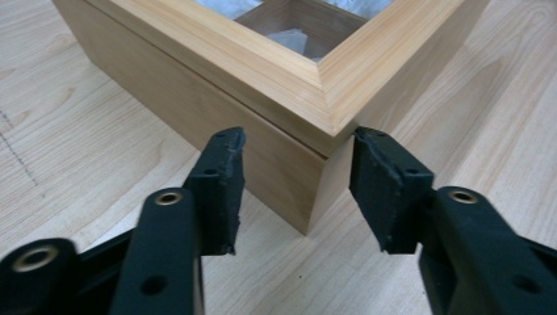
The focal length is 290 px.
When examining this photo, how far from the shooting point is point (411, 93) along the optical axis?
166 millimetres

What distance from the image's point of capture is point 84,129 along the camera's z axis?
7.68 inches

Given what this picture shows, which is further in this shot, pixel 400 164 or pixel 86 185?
pixel 86 185

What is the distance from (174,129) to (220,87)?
0.093 metres

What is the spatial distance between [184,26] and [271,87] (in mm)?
51

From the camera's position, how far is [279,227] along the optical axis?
0.157 m

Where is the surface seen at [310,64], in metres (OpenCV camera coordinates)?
(0.012, -0.034, 0.105)

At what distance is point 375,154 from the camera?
8.4cm

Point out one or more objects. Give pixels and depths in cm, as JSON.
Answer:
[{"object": "box", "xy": [196, 97], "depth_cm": 12.8}]

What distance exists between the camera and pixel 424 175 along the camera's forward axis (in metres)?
0.071

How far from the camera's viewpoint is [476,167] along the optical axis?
0.587ft

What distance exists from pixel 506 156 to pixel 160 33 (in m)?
0.214

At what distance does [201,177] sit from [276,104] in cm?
3.8

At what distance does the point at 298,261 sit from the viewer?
14.6cm

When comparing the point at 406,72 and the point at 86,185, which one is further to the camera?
the point at 86,185

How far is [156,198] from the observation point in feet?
0.234

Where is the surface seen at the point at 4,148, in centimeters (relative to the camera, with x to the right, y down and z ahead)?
(-17.9, -0.6, 18.5)

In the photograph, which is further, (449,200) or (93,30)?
(93,30)
